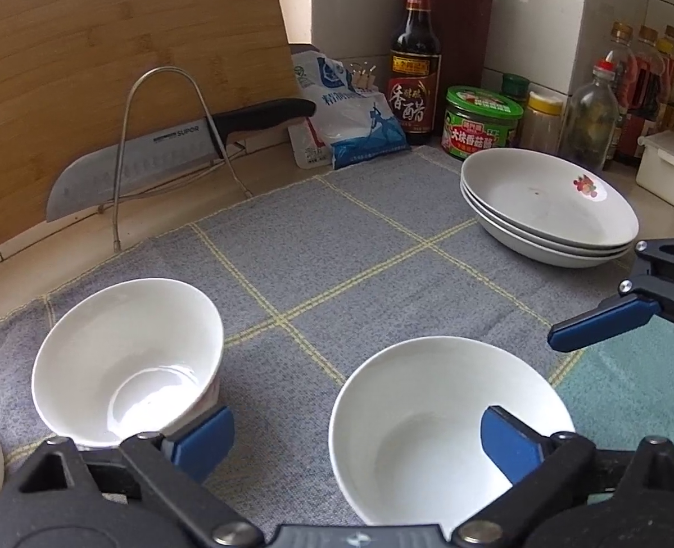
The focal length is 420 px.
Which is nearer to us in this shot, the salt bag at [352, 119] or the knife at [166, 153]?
the knife
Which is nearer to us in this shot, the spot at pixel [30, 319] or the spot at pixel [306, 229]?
the spot at pixel [30, 319]
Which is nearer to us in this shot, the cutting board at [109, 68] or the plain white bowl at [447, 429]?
the plain white bowl
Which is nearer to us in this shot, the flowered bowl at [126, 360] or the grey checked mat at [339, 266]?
the flowered bowl
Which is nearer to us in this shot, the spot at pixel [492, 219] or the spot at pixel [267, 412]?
the spot at pixel [267, 412]
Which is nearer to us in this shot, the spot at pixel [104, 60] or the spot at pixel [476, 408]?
the spot at pixel [476, 408]
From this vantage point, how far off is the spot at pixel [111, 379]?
223 millimetres
